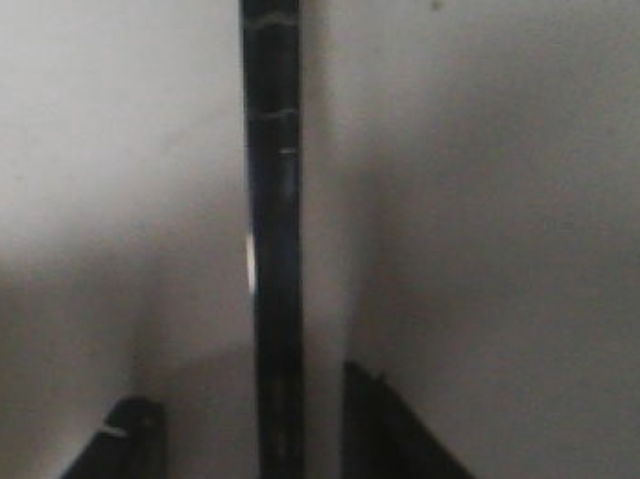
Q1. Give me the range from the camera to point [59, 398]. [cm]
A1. ~12.4 centimetres.

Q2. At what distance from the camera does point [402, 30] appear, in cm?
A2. ~11.4 centimetres.

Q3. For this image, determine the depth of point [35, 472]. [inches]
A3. ~5.0 inches.

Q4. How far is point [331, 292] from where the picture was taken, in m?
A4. ~0.122 metres.

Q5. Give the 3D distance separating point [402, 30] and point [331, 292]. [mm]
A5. ~35 millimetres.

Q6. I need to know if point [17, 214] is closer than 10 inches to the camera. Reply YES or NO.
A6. YES.

